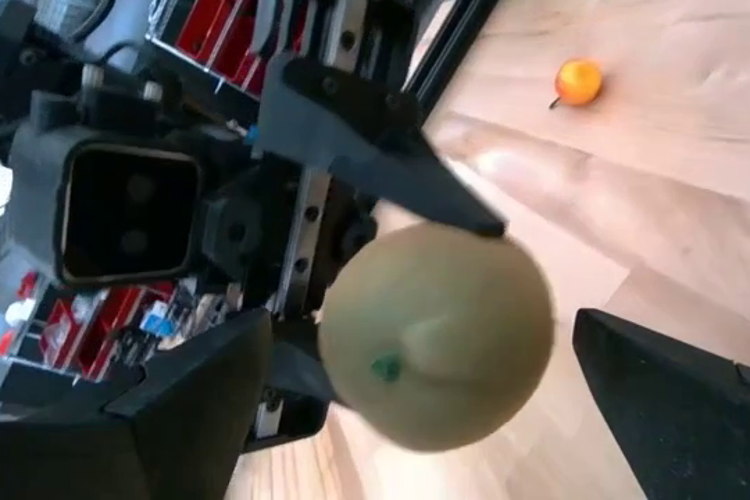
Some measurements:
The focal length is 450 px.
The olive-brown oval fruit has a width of 5.0 centimeters.
